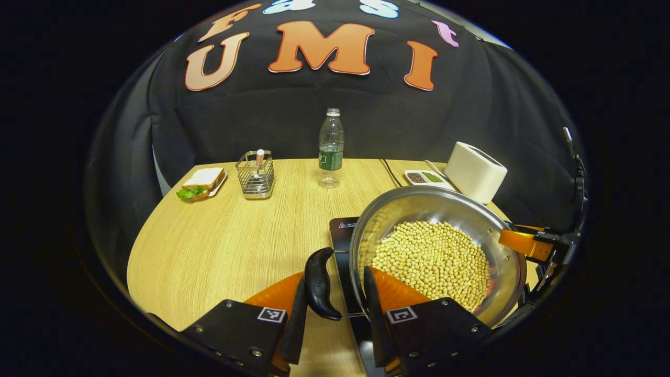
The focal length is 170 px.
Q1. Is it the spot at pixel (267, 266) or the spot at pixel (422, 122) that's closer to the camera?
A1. The spot at pixel (267, 266).

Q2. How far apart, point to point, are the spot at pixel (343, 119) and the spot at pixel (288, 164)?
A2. 25.1 cm.

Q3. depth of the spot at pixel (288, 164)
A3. 54.1 cm.

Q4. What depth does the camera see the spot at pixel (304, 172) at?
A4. 50.1 cm.

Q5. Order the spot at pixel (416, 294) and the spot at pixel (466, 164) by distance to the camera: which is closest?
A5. The spot at pixel (416, 294).

